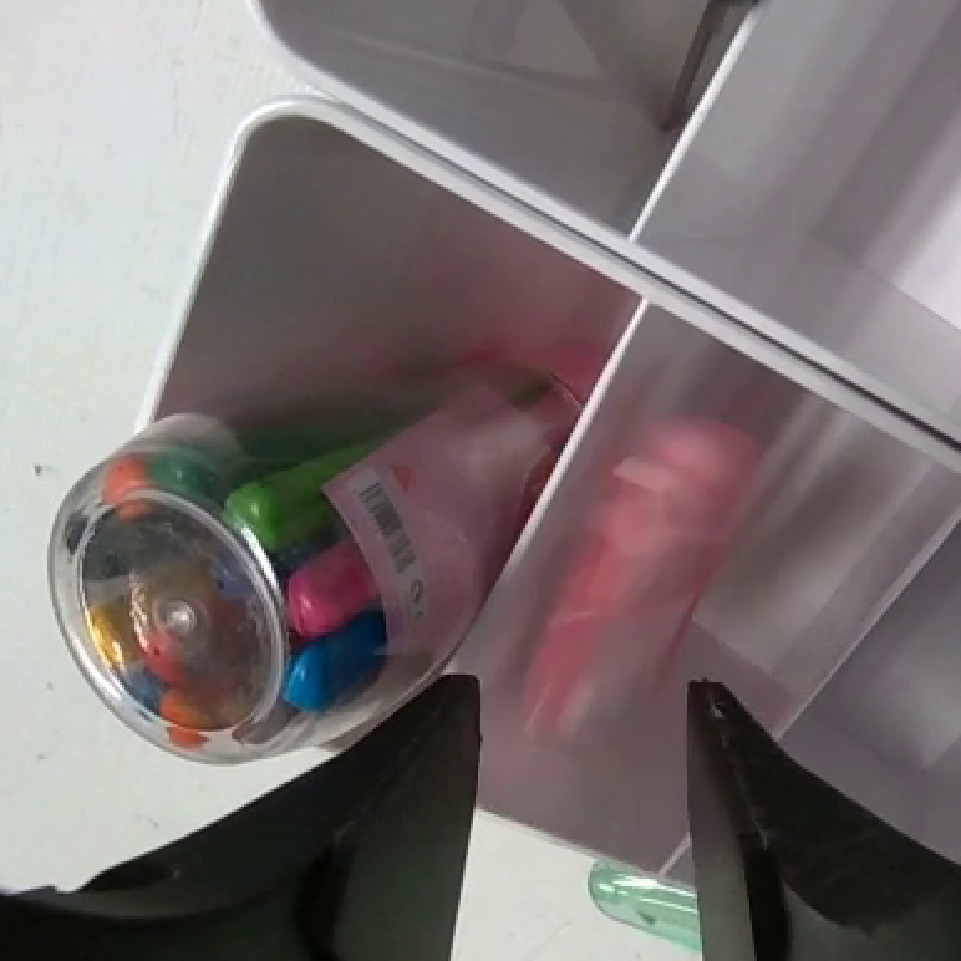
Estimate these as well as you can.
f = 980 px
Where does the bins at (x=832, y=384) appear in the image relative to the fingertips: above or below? above
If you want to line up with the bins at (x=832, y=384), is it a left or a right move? right
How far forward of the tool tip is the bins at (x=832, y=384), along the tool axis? approx. 23 mm
